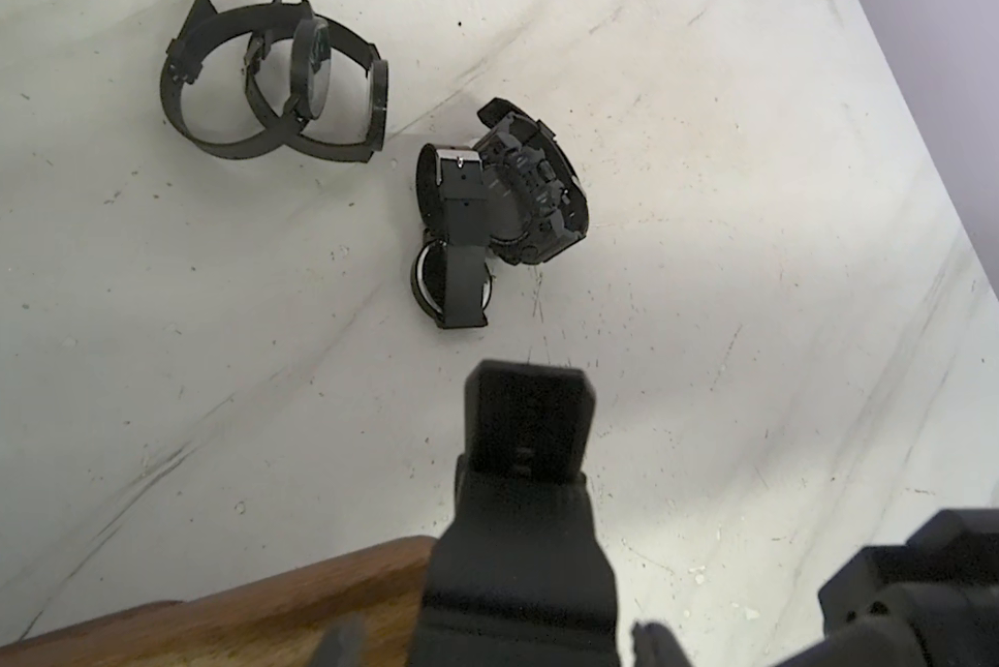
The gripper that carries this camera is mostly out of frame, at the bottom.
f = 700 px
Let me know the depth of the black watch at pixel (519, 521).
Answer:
10.7 centimetres.
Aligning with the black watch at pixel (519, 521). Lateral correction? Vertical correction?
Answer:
Right by 0.3 centimetres, up by 0.8 centimetres.
